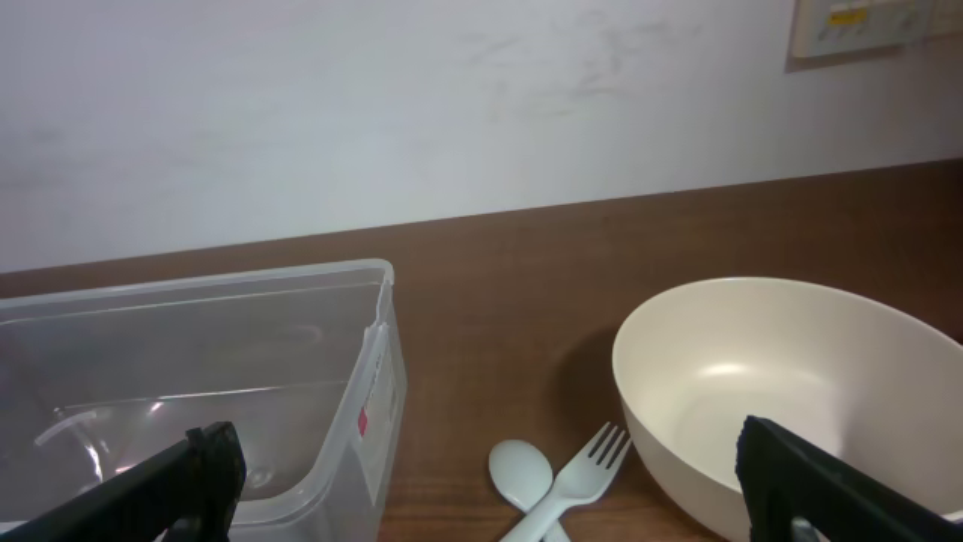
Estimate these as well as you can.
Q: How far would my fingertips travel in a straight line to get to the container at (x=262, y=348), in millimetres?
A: The container at (x=262, y=348) lies roughly 314 millimetres from the fingertips.
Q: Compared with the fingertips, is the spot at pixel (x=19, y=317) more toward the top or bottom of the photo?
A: The spot at pixel (x=19, y=317) is nearer the top of the photo than the fingertips.
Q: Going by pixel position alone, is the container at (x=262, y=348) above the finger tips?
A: Yes.
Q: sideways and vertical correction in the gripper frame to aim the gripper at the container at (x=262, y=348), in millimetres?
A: The alignment correction needed for the container at (x=262, y=348) in the gripper frame is 162 millimetres left and 134 millimetres down.
